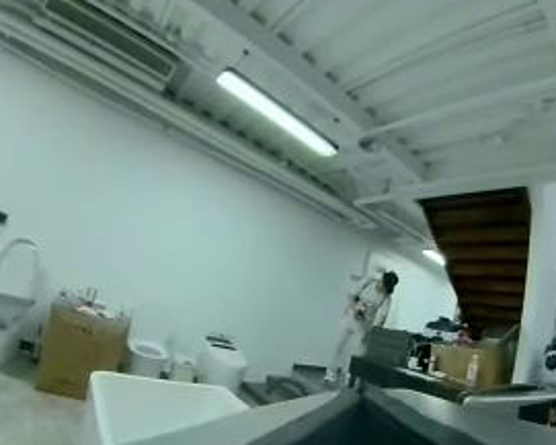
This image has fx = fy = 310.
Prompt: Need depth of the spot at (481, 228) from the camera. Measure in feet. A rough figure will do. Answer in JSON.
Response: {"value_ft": 10}

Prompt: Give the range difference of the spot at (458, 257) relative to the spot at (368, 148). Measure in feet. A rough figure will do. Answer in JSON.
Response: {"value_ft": 3}

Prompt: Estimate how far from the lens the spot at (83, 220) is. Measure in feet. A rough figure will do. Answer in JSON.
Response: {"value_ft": 9}

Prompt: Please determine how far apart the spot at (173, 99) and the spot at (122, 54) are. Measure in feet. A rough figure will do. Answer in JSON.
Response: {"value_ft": 3}

